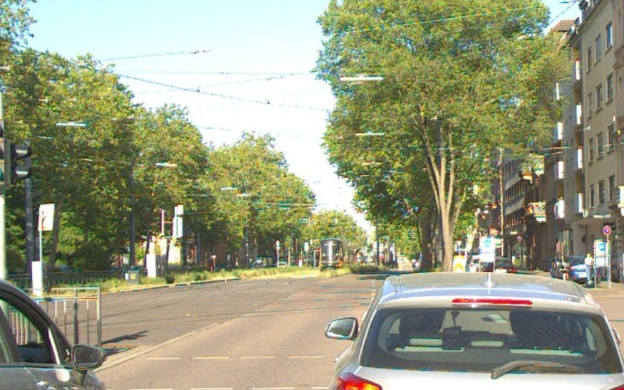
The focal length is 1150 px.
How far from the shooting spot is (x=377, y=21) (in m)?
65.9

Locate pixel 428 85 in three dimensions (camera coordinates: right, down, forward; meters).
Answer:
(6.23, -5.60, 61.51)

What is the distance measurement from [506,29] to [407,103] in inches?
339

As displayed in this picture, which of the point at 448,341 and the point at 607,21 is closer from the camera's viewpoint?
the point at 448,341

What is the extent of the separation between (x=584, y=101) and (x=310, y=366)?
61689 millimetres

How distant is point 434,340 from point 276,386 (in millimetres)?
7811

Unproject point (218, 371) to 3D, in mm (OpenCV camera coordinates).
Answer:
(-1221, 2199, 15236)

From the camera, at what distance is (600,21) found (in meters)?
67.7

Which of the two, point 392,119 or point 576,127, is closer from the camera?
point 392,119

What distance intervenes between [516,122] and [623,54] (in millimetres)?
6778

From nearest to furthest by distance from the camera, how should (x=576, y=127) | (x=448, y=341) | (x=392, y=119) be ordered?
(x=448, y=341) < (x=392, y=119) < (x=576, y=127)

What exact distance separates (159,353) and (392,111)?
148 ft

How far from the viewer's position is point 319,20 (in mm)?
66626

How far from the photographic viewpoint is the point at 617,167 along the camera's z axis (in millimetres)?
62560

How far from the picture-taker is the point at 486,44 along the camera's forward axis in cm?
6347

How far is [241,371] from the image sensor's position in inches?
599

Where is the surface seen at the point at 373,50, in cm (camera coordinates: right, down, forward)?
(336, -749, 6300)

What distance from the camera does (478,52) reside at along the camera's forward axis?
6237 cm

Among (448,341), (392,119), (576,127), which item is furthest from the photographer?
(576,127)

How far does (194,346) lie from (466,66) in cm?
4842

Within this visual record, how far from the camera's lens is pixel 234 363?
16.3 metres

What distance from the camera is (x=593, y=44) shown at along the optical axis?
2773 inches
